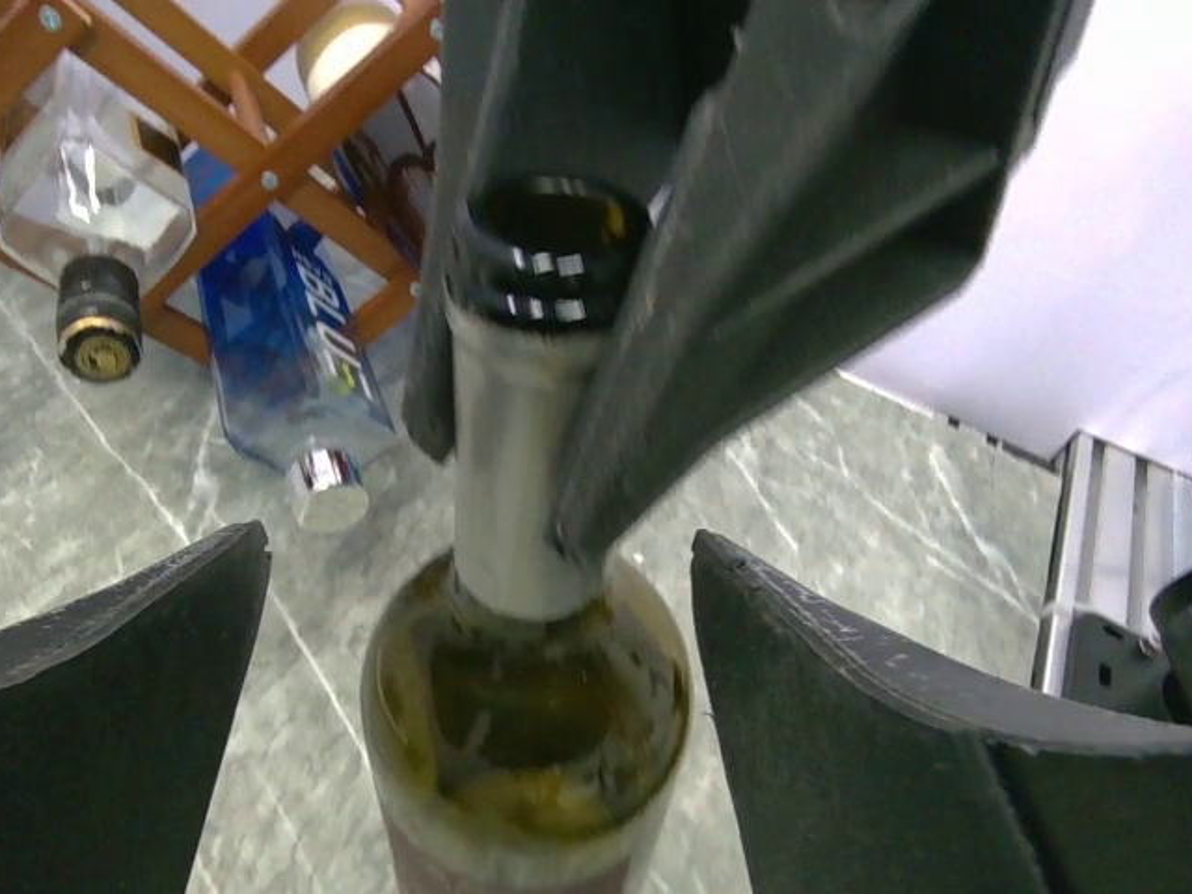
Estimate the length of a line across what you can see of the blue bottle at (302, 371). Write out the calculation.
Physical size ≈ 7.5 cm
Opposite edges: (217, 403), (361, 350)
Size in pixels = √((361 - 217)² + (403 - 350)²) = 153 px
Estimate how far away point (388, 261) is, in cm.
44.8
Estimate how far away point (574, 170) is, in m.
0.13
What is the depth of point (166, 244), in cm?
36.5
